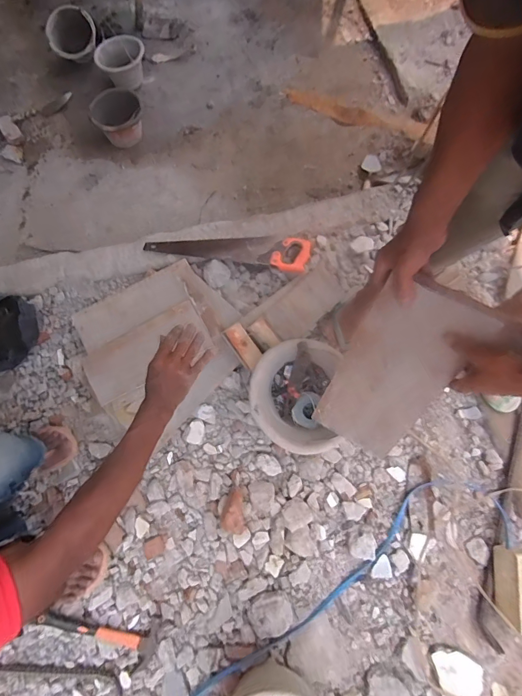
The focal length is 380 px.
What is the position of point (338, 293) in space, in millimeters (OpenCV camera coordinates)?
(229, -177, 1154)

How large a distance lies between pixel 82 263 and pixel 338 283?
0.78 m

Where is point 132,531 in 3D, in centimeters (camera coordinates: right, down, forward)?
(-32.1, 44.0, 95.8)

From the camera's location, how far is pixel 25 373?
1.02 metres

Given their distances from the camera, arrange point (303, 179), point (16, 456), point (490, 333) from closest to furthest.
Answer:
point (490, 333) → point (16, 456) → point (303, 179)

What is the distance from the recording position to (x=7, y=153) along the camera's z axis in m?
1.60

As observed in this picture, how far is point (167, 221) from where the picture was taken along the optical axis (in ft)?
5.42

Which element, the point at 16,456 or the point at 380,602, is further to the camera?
the point at 380,602

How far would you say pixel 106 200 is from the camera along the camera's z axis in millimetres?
1625

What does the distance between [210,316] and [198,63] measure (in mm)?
1691

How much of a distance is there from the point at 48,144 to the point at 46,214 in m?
0.41

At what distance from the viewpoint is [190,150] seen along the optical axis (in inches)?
68.41

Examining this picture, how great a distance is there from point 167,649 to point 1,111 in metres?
2.22

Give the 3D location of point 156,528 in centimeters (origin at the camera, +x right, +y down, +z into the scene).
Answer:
(-26.7, 43.8, 97.5)

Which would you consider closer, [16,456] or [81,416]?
[16,456]

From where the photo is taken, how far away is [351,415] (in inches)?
28.34

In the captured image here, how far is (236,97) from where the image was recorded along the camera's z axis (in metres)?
1.84

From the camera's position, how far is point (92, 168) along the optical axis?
165.7 cm

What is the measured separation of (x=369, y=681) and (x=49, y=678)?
0.70m

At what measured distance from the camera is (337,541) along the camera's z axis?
3.284 ft

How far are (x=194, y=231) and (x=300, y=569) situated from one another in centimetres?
96.6

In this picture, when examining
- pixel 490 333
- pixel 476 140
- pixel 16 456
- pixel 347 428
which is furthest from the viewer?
pixel 347 428
